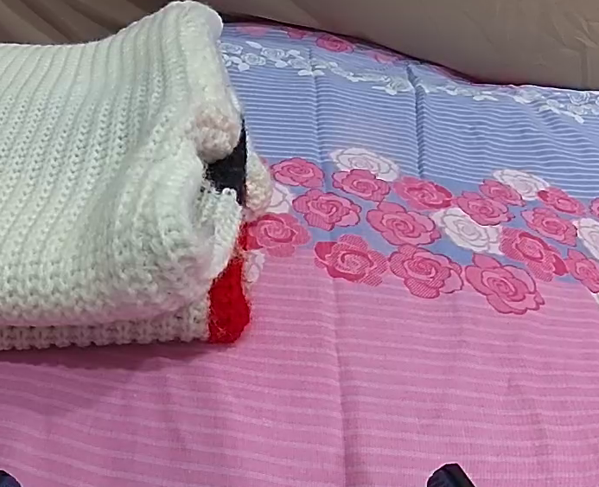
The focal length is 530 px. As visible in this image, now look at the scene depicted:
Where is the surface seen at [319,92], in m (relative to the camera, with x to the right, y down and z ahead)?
(0.016, -0.110, 0.382)

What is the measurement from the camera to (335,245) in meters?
0.238

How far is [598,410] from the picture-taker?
0.175 meters

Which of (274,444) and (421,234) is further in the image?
(421,234)

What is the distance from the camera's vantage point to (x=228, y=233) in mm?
156

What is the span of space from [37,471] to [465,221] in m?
0.225

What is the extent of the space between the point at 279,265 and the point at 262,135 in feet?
0.437

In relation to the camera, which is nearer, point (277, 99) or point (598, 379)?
point (598, 379)

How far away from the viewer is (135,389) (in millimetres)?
161

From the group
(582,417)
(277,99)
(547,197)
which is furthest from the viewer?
(277,99)

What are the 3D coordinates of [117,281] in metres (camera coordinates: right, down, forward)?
(-0.048, 0.010, 0.138)

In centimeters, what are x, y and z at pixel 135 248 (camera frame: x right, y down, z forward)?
(-4.3, 0.1, 13.6)

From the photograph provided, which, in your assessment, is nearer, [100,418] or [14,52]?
[100,418]

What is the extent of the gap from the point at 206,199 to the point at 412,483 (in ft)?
0.337

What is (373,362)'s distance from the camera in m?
0.183

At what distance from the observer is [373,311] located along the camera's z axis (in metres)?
0.205

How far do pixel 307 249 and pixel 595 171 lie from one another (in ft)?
0.781

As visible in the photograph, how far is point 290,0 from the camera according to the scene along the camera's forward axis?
1.589 feet

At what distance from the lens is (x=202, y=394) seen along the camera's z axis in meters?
0.163

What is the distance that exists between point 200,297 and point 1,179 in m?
0.087

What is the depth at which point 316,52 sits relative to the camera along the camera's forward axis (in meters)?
0.466

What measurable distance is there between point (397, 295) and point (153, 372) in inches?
3.99

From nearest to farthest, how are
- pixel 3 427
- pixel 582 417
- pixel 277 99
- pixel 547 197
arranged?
pixel 3 427 < pixel 582 417 < pixel 547 197 < pixel 277 99
